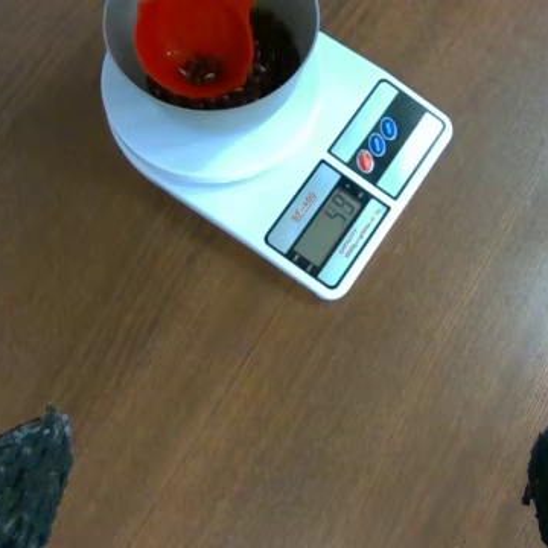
Query: how far do I still have to push forward to be even with the grey display at column 331, row 221
(in centimeters)
Result: 23.1 cm.
Query: Q: lateral offset of the grey display at column 331, row 221 from the end effector's fingertips. (in centimeters)
Result: Right 1.5 cm.
